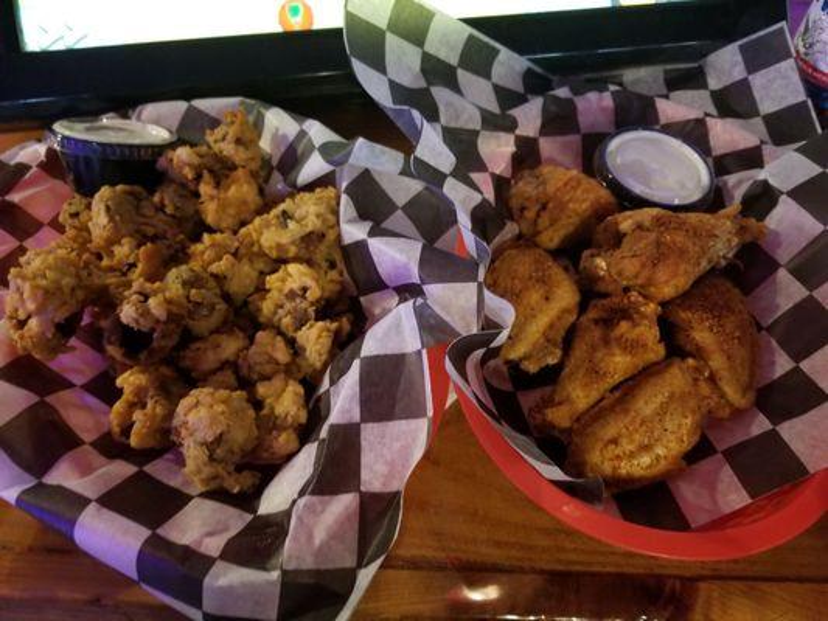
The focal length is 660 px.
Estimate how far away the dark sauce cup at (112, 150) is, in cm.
35.0
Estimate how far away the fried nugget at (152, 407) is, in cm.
29.6
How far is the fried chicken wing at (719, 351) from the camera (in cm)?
32.0
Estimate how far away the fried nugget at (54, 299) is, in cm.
29.9
